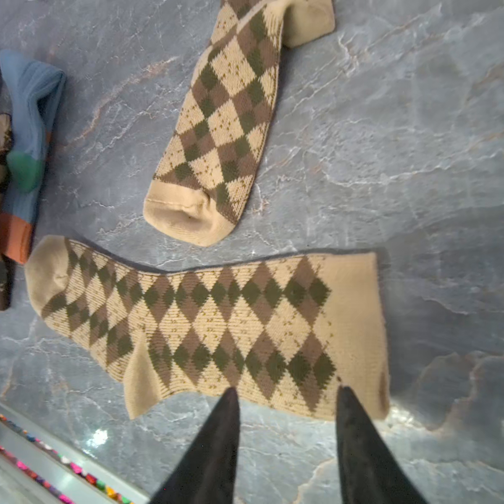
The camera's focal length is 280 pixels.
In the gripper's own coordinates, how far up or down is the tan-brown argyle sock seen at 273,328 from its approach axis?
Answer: Down: 22 millimetres
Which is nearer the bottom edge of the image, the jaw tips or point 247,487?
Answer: Point 247,487
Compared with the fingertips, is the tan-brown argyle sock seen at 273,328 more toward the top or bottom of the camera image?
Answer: Top
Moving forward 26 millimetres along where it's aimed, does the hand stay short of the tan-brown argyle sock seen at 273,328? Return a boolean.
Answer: True
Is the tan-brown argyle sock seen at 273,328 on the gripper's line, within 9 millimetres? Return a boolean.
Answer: False
